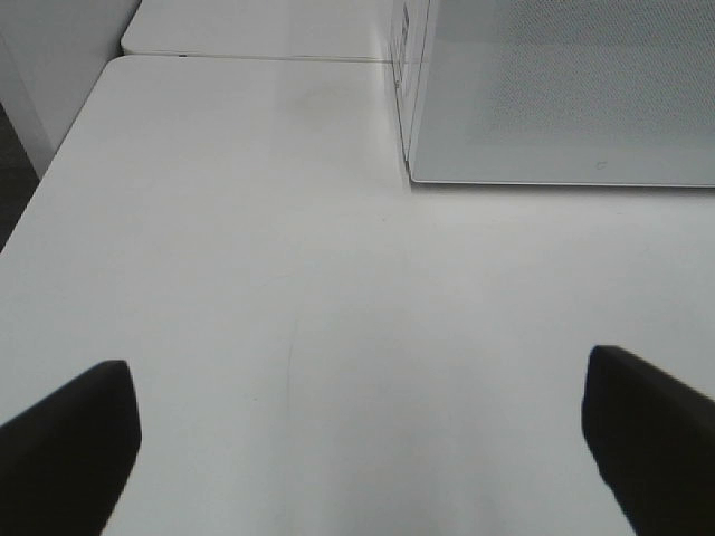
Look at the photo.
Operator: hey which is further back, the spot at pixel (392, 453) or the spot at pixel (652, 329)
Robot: The spot at pixel (652, 329), I'd say.
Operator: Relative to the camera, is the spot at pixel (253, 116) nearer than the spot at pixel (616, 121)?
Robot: No.
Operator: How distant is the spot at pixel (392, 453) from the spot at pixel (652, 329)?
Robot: approx 237 millimeters
